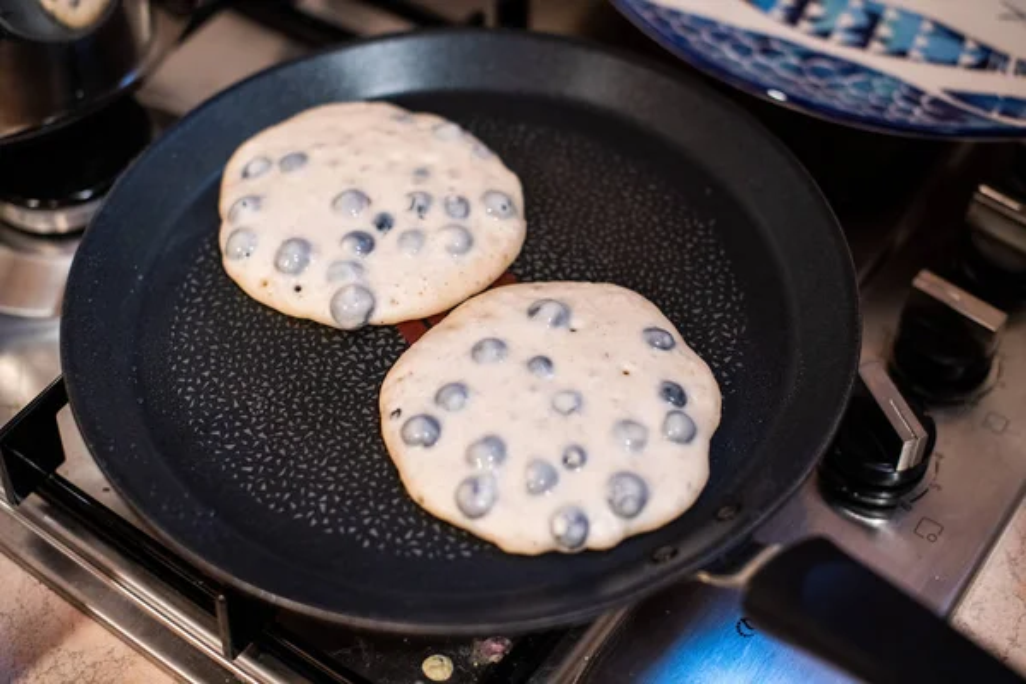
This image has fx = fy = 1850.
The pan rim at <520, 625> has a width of 23 centimetres.
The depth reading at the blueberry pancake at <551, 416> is 59 centimetres.
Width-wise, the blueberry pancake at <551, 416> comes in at 11 centimetres.
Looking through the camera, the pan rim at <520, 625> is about 53 centimetres away.
